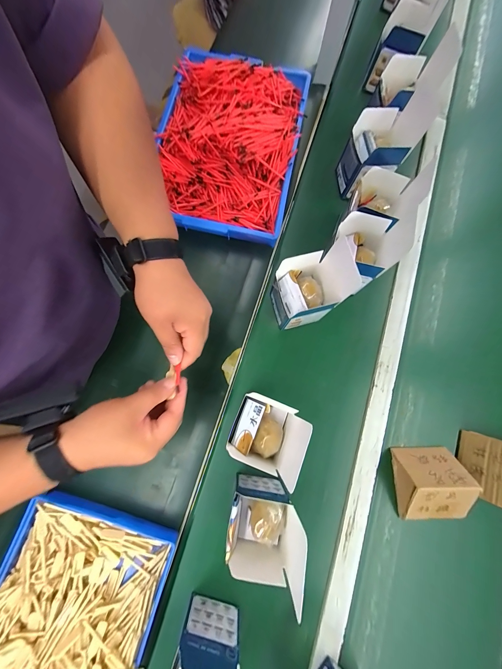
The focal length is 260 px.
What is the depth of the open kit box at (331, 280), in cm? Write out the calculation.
Edge pixels: (271, 302), (357, 268)
Real size ≈ 15.5 cm
Apparent size = √((357 - 271)² + (302 - 268)²) = 92 px
Depth = focal length × real size / apparent size = 260 × 15.5 / 92 = 43.8 cm
